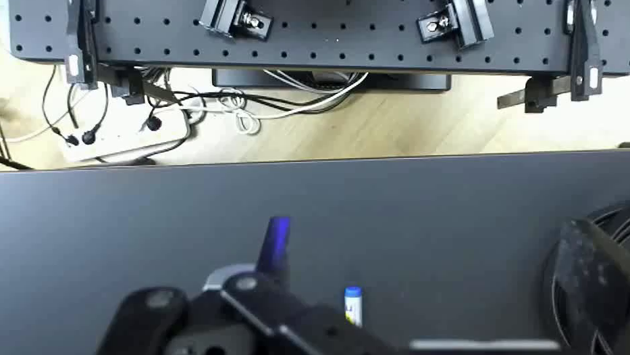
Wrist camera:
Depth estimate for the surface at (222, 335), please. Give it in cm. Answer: 11.3
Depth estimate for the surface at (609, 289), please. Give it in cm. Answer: 12.8
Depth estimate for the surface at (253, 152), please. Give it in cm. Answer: 143.6
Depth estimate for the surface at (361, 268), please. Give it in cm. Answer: 54.0
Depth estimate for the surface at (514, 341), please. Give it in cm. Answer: 54.0
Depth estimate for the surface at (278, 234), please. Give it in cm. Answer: 14.7
